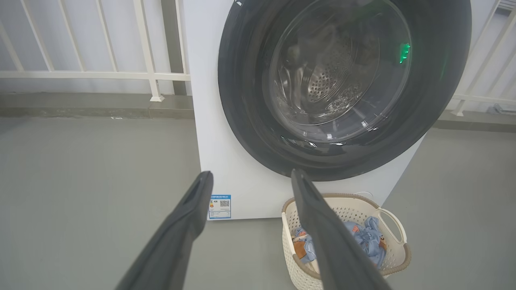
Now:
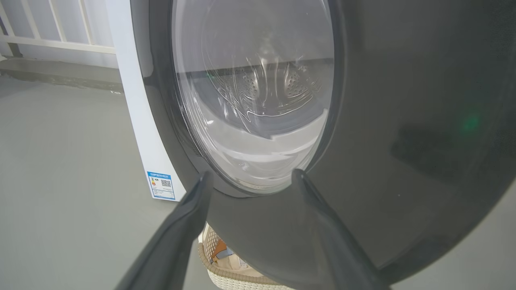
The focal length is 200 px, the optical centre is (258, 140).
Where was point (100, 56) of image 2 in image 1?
[91, 82]
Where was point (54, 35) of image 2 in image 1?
[41, 65]
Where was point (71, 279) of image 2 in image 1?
out of view
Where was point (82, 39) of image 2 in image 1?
[73, 67]
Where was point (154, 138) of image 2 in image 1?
[218, 160]
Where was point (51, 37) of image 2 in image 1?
[36, 68]
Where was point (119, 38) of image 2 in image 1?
[196, 65]
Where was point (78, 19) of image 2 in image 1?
[66, 45]
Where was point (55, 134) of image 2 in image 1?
[69, 172]
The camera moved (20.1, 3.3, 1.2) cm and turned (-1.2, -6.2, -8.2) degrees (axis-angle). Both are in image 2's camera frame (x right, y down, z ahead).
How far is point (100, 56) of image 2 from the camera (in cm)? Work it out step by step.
Same point in image 1: (91, 82)
Lens distortion: too large to triangulate
Depth by eye ≈ 122.3 cm
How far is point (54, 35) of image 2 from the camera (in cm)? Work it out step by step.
Same point in image 1: (41, 65)
Lens distortion: too large to triangulate
Depth by eye ≈ 103.9 cm
